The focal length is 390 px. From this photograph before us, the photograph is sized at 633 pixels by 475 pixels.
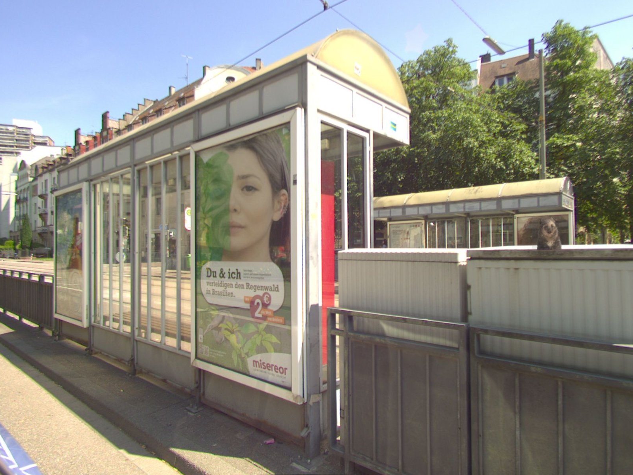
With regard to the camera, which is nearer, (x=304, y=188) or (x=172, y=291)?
(x=304, y=188)

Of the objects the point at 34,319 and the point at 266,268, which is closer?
the point at 34,319

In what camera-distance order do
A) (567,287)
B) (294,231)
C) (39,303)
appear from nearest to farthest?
1. (294,231)
2. (39,303)
3. (567,287)

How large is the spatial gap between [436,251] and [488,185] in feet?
29.7

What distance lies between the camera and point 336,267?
2.78 m

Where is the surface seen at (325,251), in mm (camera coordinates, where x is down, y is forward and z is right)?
(92, 2607, 57)

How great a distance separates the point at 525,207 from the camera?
9.33 m

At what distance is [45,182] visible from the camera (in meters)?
74.4

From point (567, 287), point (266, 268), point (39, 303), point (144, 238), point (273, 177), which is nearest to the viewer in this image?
point (273, 177)

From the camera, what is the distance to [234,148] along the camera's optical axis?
296 centimetres

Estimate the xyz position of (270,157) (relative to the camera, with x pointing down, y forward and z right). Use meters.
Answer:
(-0.54, 2.72, -0.32)

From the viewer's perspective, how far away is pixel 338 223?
281 cm

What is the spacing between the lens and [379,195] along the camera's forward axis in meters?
3.10

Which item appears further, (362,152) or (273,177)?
(362,152)

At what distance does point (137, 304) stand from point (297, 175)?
9604 mm

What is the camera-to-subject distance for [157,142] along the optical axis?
3.87m

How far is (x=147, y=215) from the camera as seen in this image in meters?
4.01

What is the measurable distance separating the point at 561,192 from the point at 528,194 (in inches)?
25.5

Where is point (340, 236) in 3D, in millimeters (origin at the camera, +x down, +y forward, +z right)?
(-11, 2794, 164)

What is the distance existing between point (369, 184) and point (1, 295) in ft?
29.8

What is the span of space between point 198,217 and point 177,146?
0.81m

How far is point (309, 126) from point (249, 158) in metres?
0.57

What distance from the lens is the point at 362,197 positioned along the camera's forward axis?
302cm
